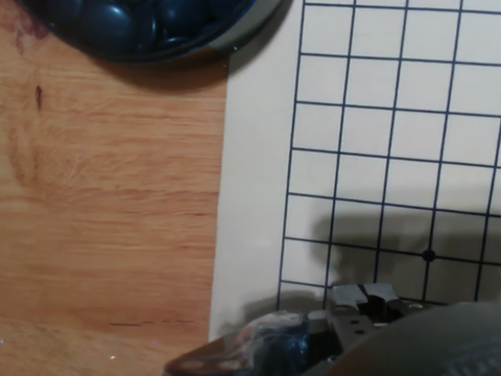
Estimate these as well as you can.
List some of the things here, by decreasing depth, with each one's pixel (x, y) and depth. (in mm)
- black Go stone: [111, 27]; 202 mm
- dark bowl: [127, 31]; 201 mm
- black Go stone: [147, 25]; 200 mm
- black Go stone: [170, 43]; 200 mm

